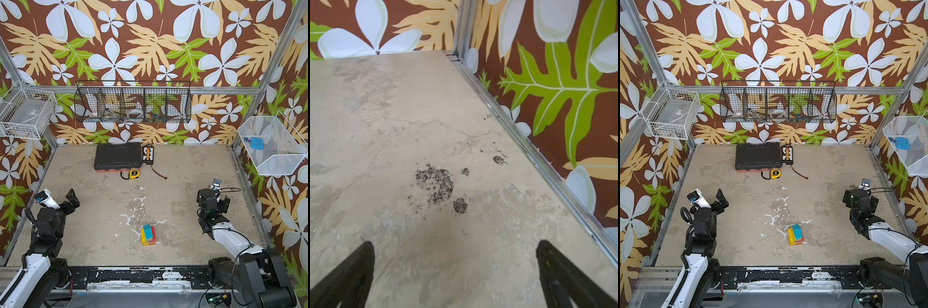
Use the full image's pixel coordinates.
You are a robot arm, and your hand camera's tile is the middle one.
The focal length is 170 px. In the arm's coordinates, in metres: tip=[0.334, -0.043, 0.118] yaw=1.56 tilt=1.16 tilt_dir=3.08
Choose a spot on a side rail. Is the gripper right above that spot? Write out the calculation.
Side rail: at (555, 178)
Spot straight below the gripper: (441, 278)
Gap right in the image ≈ 0.197 m
Gap up in the image ≈ 0.141 m
Image right, in the arm's axes = (cos(yaw), sin(yaw)) = (cos(1.56), sin(1.56)) = (0.011, 1.000)
Image up, in the arm's axes = (-sin(yaw), cos(yaw)) = (-1.000, 0.011)
Move = gap right × image right + gap up × image up = 0.197 × (0.011, 1.000) + 0.141 × (-1.000, 0.011) = (-0.139, 0.199) m
Goal = tip + move = (0.334, -0.043) + (-0.139, 0.199) = (0.195, 0.156) m
Distance to move = √((-0.139)² + 0.199²) = 0.243 m
Lined up (within 0.02 m)? 0.243 ≥ 0.02, so no
